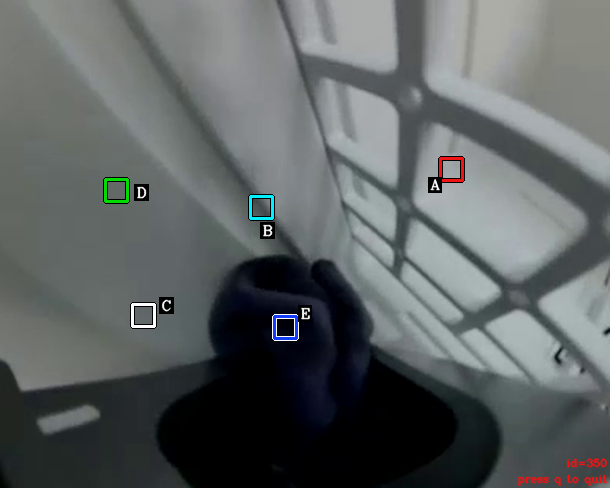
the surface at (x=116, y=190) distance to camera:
49 millimeters.
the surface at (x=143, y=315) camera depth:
76 millimeters.
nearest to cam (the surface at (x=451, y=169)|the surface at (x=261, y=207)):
The surface at (x=261, y=207).
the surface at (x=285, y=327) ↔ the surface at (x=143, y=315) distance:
52 millimeters.
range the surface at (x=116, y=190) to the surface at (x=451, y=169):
173 millimeters.
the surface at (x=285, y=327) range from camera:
87 millimeters.
